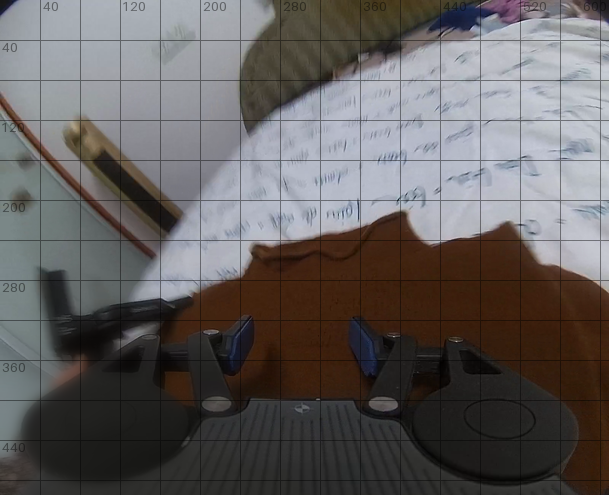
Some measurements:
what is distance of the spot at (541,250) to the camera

128 mm.

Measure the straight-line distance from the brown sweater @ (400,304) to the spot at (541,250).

101 mm.

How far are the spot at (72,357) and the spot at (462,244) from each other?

346 mm.

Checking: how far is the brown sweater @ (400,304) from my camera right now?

165 mm.

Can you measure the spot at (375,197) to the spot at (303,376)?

171 mm.

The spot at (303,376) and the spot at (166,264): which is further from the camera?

The spot at (166,264).

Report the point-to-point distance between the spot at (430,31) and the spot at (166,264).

1145 mm.

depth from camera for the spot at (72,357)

192 mm.

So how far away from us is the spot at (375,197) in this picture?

255 mm.

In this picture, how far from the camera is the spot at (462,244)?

162 mm.

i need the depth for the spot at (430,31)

727 mm.

